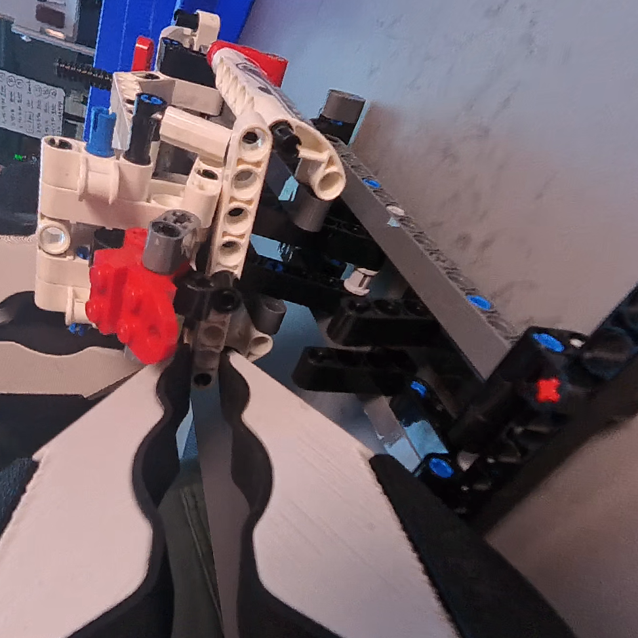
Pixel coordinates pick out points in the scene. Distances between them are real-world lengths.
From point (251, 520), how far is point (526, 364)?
0.055 metres

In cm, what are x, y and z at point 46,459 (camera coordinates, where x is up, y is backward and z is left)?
(-2.5, -8.3, 4.8)

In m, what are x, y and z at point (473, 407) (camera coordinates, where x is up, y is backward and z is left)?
(-0.018, -0.108, -0.028)

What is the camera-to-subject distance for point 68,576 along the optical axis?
2.46 inches

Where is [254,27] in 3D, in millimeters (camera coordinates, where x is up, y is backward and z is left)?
(193, -397, 51)

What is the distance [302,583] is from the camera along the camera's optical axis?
0.068 meters

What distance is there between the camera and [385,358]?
0.137 m

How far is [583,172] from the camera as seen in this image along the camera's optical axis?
0.123 meters

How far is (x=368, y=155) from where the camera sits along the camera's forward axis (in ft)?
0.676

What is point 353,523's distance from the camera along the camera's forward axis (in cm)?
8.0

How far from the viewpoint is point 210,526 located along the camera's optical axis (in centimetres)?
27.3

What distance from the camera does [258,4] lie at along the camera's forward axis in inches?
15.61

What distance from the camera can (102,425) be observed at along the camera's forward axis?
0.094 metres
